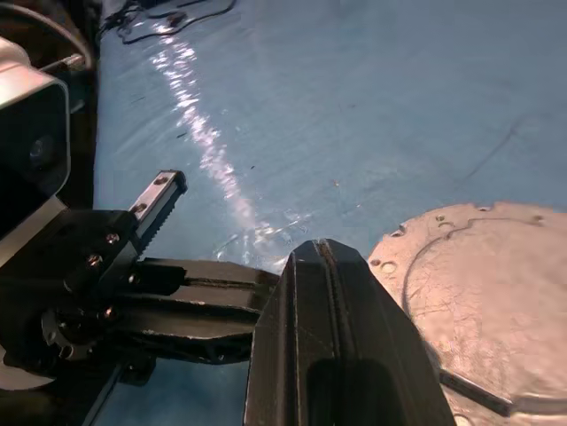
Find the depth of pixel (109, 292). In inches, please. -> approximately 4 in
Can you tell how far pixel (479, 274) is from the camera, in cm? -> approximately 12 cm
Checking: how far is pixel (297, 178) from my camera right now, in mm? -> approximately 261 mm
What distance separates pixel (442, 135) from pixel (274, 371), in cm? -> approximately 24 cm
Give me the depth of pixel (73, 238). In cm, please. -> approximately 12 cm
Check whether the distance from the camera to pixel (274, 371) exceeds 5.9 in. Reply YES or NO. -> NO
